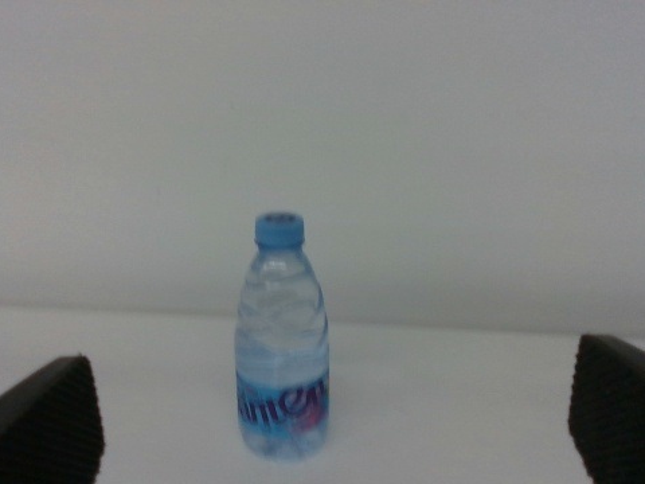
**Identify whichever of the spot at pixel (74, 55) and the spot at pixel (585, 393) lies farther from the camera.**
The spot at pixel (74, 55)

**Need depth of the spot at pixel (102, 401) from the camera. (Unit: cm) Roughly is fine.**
47 centimetres

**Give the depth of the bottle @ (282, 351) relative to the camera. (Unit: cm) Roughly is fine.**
38 centimetres

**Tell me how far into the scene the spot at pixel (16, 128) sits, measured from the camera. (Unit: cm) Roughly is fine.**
60 centimetres

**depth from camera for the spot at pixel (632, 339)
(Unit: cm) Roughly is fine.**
61 centimetres

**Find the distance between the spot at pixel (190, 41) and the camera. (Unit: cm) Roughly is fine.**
56 centimetres

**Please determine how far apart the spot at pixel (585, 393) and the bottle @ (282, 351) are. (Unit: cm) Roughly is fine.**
27 centimetres

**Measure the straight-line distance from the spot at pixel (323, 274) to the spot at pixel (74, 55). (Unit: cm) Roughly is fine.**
32 centimetres

